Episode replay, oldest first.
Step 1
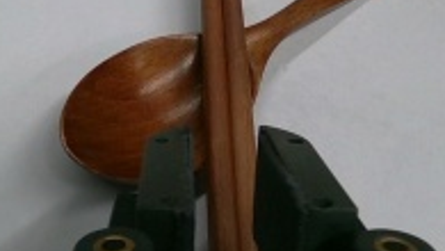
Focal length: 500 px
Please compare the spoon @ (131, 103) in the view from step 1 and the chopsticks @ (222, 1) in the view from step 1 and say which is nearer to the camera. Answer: the spoon
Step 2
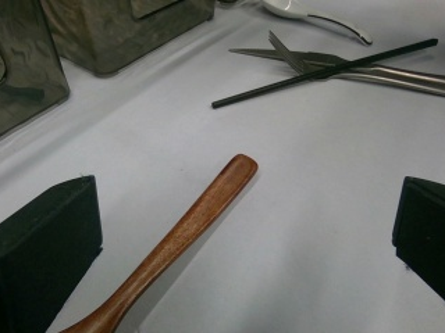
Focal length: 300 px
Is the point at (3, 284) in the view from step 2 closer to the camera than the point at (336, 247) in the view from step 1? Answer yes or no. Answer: yes
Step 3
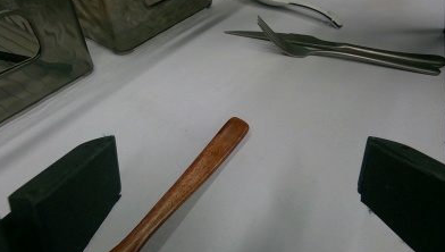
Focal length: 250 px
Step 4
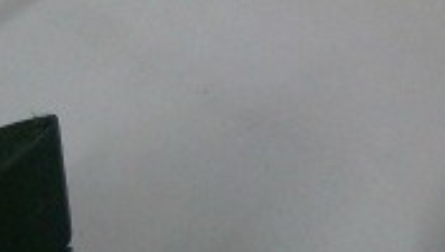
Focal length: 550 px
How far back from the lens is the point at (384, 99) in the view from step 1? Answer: 17.9 centimeters
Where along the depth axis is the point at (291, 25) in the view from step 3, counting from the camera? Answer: 29.0 centimeters
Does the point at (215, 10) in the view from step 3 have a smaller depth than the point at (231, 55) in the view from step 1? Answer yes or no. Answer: no
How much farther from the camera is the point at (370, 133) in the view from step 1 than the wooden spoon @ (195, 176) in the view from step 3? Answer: 2.7 centimeters
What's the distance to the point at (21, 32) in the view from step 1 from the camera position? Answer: 15.9 centimeters
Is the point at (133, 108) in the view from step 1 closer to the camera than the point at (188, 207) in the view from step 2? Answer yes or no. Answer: yes
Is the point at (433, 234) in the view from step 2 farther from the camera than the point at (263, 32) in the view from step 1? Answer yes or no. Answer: no
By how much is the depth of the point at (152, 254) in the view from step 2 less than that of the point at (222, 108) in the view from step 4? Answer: 2.8 centimeters
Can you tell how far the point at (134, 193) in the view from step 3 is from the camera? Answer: 13.8 centimeters
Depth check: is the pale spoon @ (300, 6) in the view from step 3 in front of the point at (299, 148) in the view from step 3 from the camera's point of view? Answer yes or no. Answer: no
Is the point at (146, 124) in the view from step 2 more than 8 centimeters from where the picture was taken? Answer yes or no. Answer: yes
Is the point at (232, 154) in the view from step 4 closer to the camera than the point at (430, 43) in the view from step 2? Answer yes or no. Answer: yes
